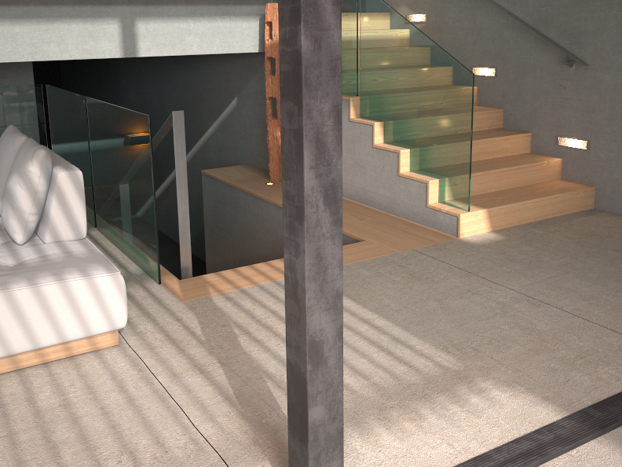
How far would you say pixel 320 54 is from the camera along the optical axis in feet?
5.80

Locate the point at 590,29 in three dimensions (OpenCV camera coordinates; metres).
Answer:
(2.13, -1.55, 5.20)

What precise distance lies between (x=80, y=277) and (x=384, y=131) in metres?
3.03

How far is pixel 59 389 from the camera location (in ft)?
9.53

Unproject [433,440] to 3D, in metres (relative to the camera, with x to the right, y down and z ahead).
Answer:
(0.43, 0.73, 2.54)

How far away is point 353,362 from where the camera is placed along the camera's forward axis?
3.10 m

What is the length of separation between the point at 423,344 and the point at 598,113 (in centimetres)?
300

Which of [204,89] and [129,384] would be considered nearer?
[129,384]

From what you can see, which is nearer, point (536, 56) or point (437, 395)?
point (437, 395)

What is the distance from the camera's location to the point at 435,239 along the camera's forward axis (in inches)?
188

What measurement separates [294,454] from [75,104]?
3.79 m

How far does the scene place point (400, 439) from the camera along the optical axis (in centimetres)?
255

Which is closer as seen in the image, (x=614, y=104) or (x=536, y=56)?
(x=614, y=104)

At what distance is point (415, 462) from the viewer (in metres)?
2.42

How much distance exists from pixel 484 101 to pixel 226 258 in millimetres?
2882

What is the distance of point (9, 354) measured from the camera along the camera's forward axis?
2.96m

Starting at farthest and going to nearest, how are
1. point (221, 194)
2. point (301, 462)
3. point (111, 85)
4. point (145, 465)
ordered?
point (111, 85)
point (221, 194)
point (145, 465)
point (301, 462)

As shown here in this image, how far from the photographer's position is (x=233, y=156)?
25.2ft

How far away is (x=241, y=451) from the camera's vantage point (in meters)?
2.49

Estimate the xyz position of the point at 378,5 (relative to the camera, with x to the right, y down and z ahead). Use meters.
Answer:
(0.52, -1.75, 5.21)

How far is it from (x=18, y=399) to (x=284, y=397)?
42.1 inches

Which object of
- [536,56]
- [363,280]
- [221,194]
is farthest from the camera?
[221,194]

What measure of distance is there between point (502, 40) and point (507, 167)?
1.31 meters
